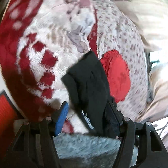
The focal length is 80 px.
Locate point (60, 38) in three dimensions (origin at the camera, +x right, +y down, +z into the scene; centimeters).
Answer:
(-5.2, -9.8, 14.8)

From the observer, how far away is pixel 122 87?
0.565 m

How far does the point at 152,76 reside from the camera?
84.3 cm

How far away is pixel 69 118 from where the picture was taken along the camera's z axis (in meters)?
0.161

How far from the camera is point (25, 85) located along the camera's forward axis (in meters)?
0.102

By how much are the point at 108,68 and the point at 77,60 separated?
1.153 feet

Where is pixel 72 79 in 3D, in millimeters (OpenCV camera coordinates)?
(-23, -8, 159)

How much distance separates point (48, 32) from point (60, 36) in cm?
3.2

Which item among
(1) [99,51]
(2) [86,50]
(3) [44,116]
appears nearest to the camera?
(3) [44,116]

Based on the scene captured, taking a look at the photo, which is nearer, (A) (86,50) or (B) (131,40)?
(A) (86,50)

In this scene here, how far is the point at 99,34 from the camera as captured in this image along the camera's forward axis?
1.688ft

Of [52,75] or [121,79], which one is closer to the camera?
[52,75]

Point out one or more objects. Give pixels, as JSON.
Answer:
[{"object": "black pants", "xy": [88, 80]}]

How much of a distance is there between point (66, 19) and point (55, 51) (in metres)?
0.099

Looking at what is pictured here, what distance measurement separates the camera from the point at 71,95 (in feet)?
0.519

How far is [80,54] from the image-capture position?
213mm

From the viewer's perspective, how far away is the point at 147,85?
77.4 cm

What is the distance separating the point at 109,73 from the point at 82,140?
1.407 ft
